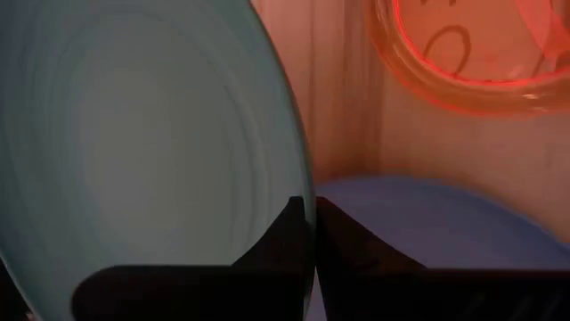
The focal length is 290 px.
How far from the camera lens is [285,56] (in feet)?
0.69

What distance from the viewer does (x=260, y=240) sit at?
70mm

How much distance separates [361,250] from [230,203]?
3.58 inches

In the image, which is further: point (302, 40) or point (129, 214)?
point (302, 40)

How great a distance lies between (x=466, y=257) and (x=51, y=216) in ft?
0.86

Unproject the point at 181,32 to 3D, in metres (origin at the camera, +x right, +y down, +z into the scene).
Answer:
(-0.047, -0.058, 0.128)

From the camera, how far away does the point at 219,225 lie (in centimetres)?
14.9

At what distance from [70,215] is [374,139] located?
0.662 feet

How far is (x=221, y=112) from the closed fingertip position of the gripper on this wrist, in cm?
6.3

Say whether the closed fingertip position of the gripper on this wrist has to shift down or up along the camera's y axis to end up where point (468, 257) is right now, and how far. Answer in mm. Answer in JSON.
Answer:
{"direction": "down", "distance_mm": 39}

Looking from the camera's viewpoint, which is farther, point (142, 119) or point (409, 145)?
point (409, 145)

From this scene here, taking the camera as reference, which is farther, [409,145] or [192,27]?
[409,145]

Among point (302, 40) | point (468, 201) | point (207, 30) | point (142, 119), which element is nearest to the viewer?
point (207, 30)

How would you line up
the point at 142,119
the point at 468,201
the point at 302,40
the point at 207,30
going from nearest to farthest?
the point at 207,30 < the point at 142,119 < the point at 468,201 < the point at 302,40

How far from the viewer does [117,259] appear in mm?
174

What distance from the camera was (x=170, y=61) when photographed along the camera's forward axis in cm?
13.5

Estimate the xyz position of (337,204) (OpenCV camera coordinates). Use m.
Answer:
(0.036, 0.029, 0.207)

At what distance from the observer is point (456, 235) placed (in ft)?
0.59

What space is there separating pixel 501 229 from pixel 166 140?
19.5cm

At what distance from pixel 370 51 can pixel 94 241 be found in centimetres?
21.2

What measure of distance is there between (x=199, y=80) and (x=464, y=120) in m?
0.15

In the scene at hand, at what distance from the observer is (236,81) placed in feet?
0.40

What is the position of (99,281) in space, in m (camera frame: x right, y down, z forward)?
(-0.022, 0.014, 0.034)

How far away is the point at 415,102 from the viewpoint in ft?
0.59

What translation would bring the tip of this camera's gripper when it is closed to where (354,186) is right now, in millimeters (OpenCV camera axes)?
(37, -3, 92)

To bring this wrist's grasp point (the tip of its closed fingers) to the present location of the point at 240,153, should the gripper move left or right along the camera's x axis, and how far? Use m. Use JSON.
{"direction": "left", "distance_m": 0.032}

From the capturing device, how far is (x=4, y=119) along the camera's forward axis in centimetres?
17.2
